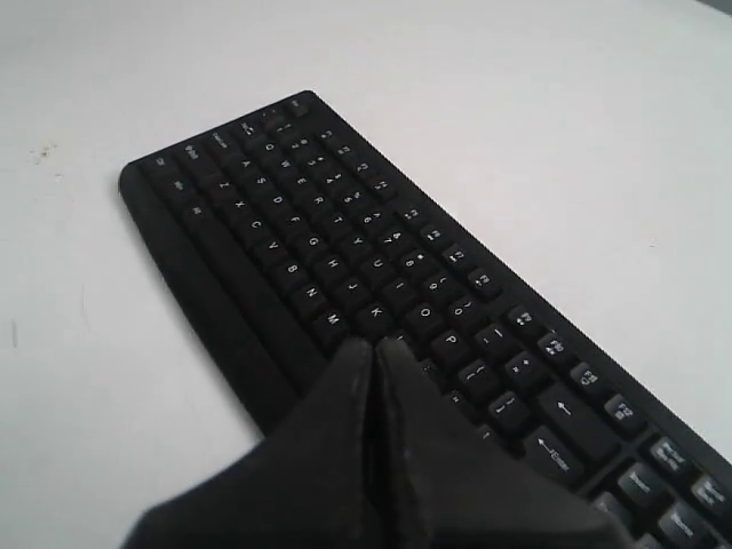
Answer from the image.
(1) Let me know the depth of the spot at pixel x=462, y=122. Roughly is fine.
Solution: 0.40 meters
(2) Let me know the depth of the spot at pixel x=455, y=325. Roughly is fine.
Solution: 0.27 meters
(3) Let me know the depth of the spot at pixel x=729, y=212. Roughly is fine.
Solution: 0.34 meters
